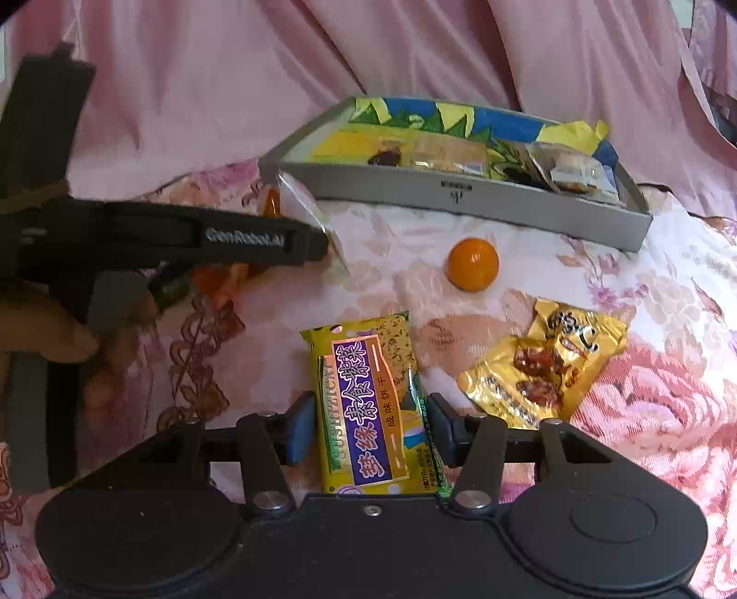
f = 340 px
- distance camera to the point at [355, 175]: 27.1 centimetres
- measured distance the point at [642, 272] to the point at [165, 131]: 61.1 centimetres
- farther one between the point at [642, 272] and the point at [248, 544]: The point at [642, 272]
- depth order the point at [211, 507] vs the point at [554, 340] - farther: The point at [554, 340]
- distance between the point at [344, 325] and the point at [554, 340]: 11.8 centimetres
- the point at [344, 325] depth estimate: 15.8 centimetres
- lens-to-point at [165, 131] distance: 39.5 centimetres
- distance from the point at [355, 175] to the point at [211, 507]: 26.9 centimetres
